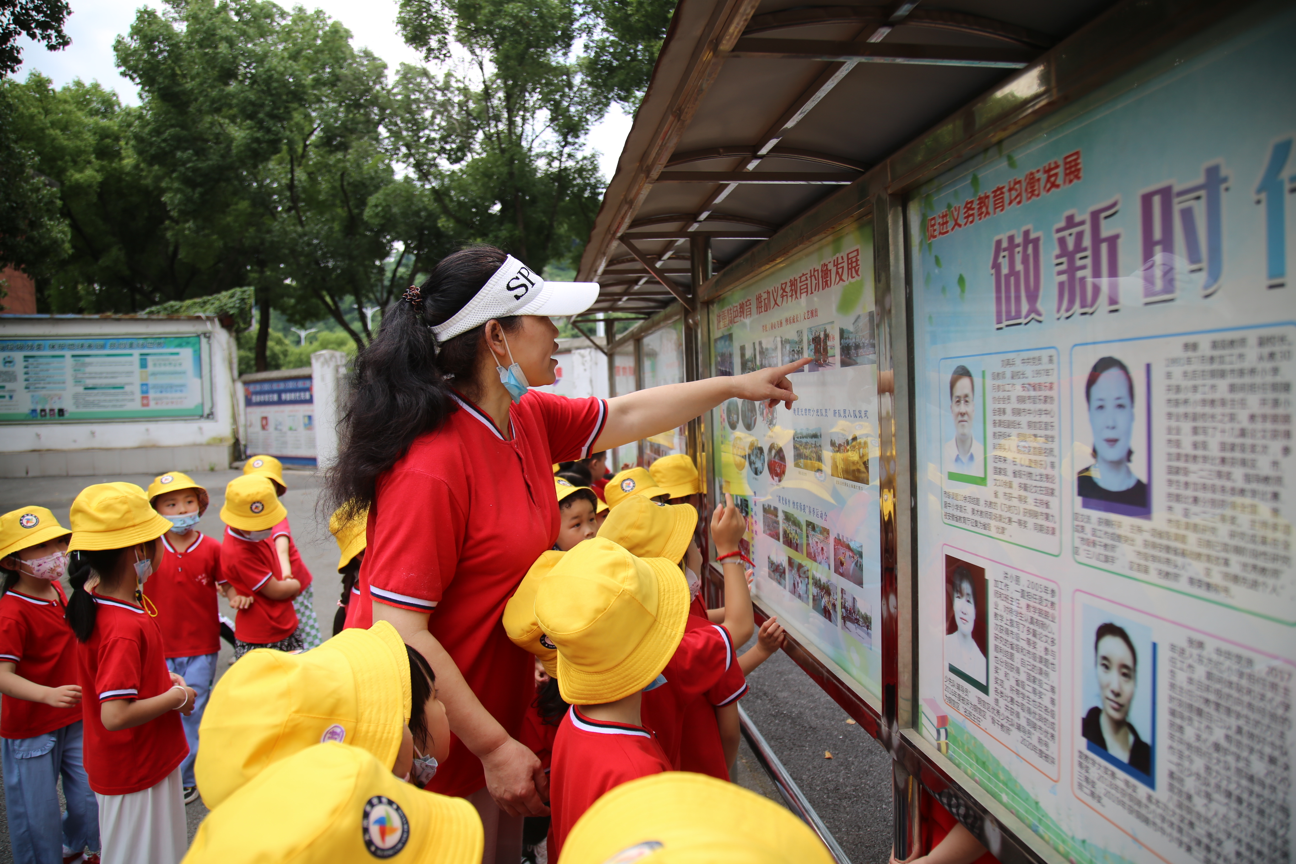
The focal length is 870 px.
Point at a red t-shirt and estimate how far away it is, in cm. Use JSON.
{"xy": [472, 545], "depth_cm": 131.1}
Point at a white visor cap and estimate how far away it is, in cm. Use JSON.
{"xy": [517, 300], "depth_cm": 136.6}
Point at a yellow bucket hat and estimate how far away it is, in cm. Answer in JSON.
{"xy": [303, 706], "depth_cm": 99.6}
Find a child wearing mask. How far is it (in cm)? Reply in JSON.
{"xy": [188, 599], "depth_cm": 268.1}
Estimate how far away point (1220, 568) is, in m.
0.895
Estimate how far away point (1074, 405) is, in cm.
104.8
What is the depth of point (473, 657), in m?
1.324
